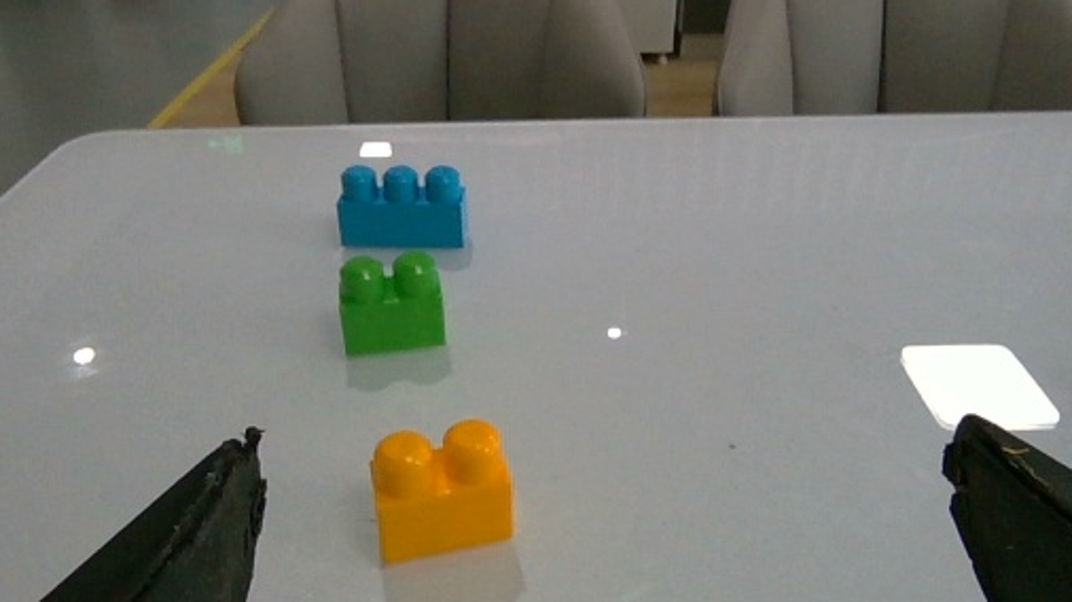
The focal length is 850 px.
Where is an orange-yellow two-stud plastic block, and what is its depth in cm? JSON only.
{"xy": [443, 499], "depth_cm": 38.3}
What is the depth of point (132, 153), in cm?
83.5
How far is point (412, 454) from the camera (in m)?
0.38
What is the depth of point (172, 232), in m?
0.69
